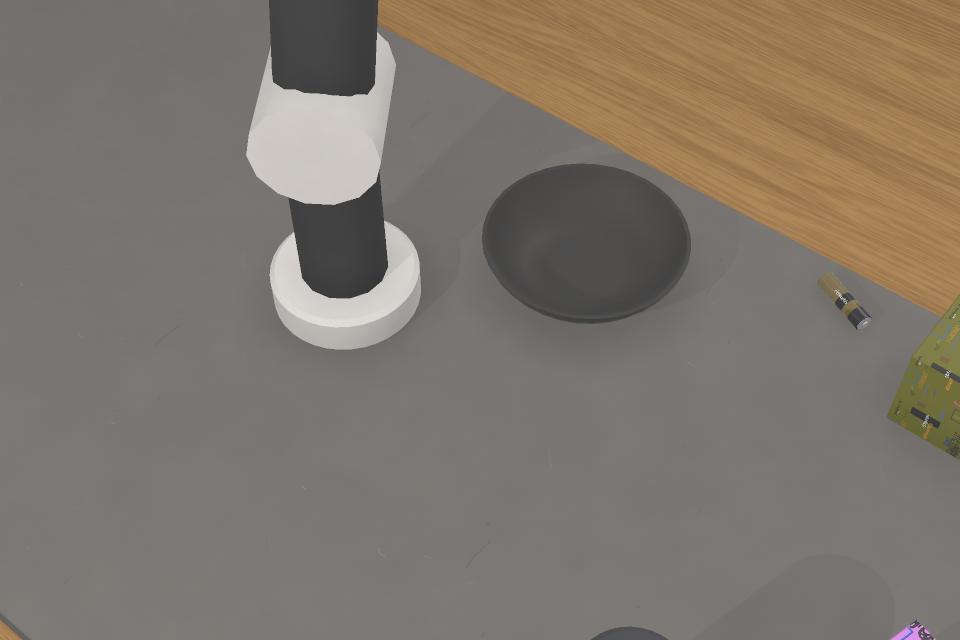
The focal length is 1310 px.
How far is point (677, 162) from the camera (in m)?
2.125
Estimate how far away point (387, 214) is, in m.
1.068
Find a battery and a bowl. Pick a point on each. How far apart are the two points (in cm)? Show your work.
Battery: pixel (844, 301), depth ≈ 99.2 cm
Bowl: pixel (586, 242), depth ≈ 104.3 cm
Difference across the image ≈ 19.7 cm
Depth difference = 104.3 - 99.2 = 5.1 cm
Total distance = √(difference across the image² + depth difference²) = √(19.7² + 5.1²) = 20.3 cm
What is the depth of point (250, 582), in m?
0.863
